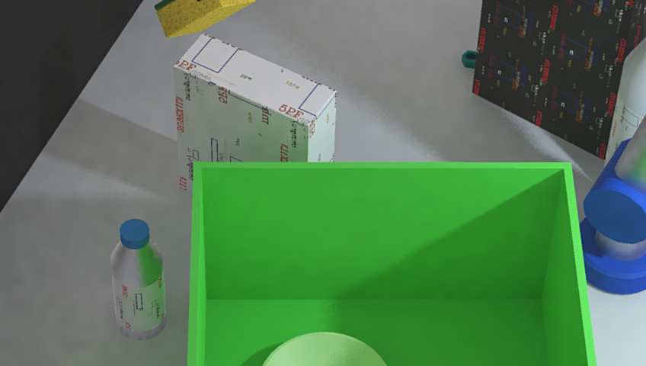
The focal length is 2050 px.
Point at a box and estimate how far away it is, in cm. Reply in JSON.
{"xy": [247, 110], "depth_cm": 215.2}
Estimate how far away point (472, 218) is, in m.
2.115
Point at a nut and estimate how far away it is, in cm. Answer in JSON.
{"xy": [469, 56], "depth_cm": 245.6}
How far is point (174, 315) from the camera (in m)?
2.201
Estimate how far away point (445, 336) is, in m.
2.187
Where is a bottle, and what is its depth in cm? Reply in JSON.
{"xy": [138, 282], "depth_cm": 210.3}
